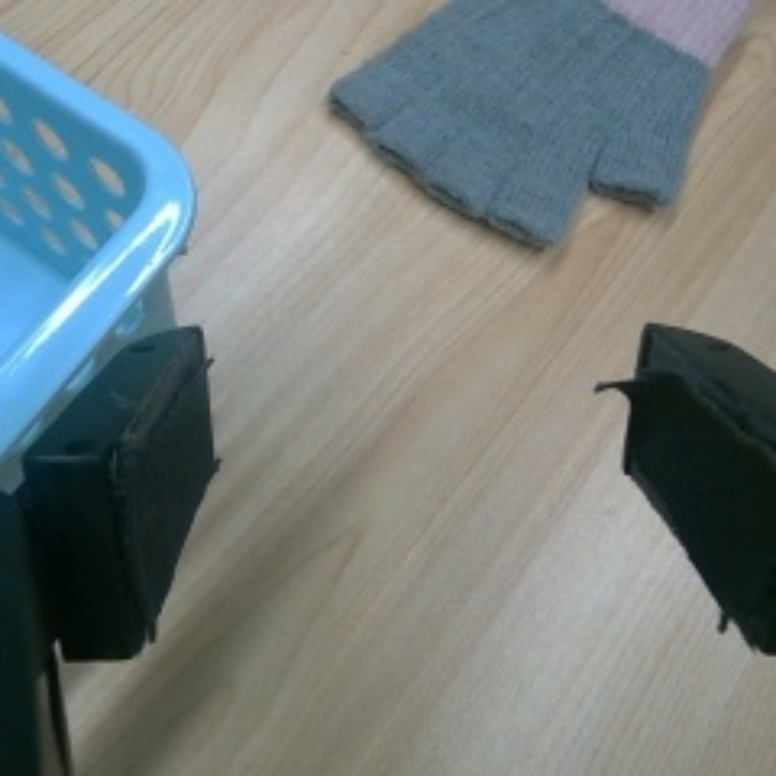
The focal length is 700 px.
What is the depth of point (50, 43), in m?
0.237
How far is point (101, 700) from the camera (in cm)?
16.4
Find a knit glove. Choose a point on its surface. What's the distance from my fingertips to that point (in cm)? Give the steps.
Where the fingertips would meet: pixel (406, 357), depth ≈ 10.8 cm
Knit glove: pixel (528, 101), depth ≈ 24.5 cm
Forward = object depth − fingertip depth = 24.5 − 10.8 = 13.7 cm
Right of the fingertips ≈ 4.9 cm
Down from the fingertips ≈ -9.6 cm
Distance = √(forward² + right² + down²) = √(13.7² + 4.9² + (-9.6)²) = 17.4 cm
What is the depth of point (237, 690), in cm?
16.9
